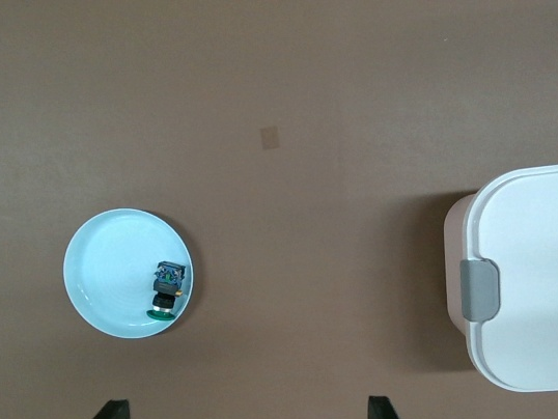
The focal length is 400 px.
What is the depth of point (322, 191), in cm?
55.5
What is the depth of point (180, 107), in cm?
54.9
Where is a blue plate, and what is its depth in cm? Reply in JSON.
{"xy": [115, 251], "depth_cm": 57.4}
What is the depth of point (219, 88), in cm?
54.4
